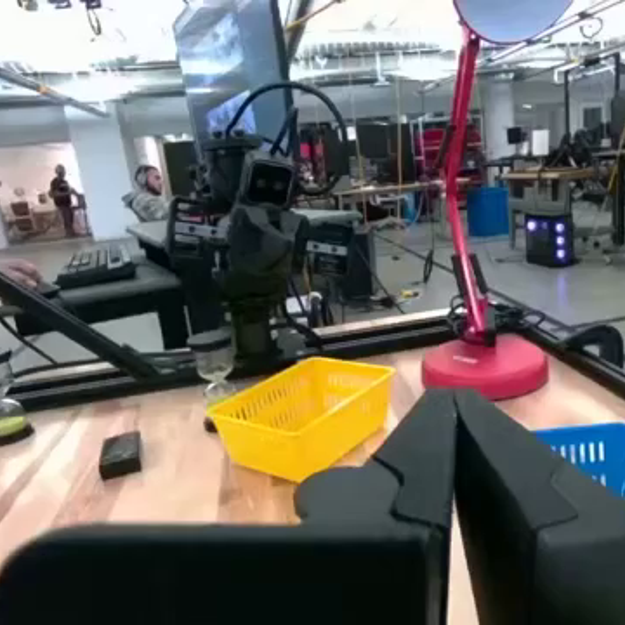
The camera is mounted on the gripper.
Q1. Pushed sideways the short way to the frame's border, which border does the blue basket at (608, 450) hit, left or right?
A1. Right

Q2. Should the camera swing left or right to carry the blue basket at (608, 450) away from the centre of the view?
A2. Left

